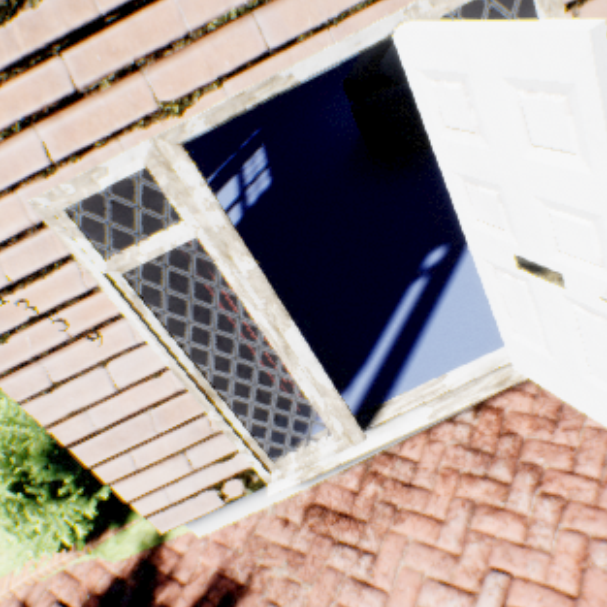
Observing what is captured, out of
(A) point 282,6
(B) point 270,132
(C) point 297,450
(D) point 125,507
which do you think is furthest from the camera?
(B) point 270,132

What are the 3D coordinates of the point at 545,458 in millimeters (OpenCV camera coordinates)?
(1441, 920, 3526)

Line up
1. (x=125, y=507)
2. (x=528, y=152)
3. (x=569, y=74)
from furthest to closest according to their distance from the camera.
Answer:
(x=125, y=507) > (x=528, y=152) > (x=569, y=74)

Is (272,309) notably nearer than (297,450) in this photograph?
Yes

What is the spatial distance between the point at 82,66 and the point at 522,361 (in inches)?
109

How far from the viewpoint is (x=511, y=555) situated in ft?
10.5

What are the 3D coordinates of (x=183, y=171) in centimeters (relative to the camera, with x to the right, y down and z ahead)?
(-53, -60, 291)

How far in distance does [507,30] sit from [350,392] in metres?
2.83

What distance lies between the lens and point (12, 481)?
4552mm

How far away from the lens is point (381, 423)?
404 centimetres

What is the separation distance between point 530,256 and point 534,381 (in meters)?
1.15

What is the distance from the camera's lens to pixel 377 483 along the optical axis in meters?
4.02

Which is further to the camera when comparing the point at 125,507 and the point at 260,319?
the point at 125,507

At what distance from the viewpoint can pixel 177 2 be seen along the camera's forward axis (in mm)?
2565

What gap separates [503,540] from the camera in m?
3.30

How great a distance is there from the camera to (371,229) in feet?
19.7

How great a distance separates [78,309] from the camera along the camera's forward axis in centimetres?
324

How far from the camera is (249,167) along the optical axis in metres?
8.84

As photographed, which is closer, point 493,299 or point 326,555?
point 493,299

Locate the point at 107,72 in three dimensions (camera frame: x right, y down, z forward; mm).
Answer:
(-792, -946, 2675)

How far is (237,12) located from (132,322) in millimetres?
1591

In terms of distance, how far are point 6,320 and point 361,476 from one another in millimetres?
2332

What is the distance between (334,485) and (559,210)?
2.52 meters
